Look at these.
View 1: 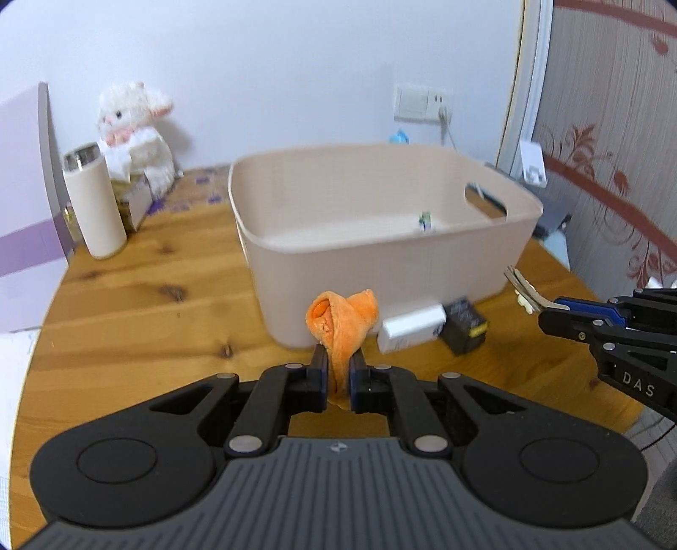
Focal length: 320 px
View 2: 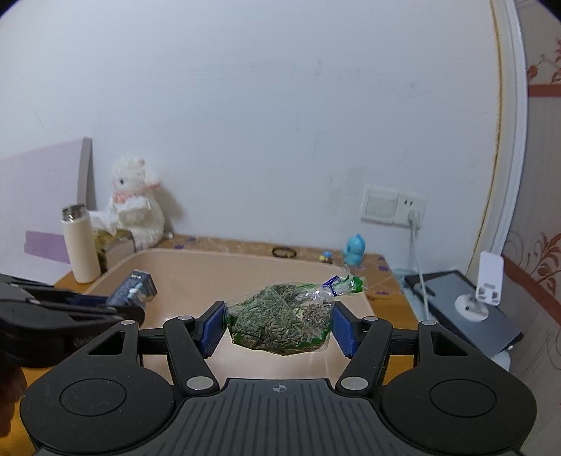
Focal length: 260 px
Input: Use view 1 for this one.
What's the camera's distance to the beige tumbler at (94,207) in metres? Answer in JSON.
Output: {"value_m": 0.316}
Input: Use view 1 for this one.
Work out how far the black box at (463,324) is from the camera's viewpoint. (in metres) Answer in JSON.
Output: {"value_m": 0.267}
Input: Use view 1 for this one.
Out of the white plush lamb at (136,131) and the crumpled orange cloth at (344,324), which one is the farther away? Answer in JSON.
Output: {"value": "white plush lamb"}
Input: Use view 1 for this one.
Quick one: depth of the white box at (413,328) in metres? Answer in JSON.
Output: {"value_m": 0.264}
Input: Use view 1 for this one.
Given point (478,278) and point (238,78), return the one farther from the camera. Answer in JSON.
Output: {"value": "point (238,78)"}
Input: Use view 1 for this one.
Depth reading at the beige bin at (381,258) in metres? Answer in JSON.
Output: {"value_m": 0.213}
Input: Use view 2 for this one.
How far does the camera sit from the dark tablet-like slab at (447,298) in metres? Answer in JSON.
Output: {"value_m": 0.545}
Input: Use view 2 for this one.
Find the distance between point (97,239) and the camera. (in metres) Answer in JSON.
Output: {"value_m": 0.482}
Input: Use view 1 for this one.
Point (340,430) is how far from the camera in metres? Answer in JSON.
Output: {"value_m": 0.218}
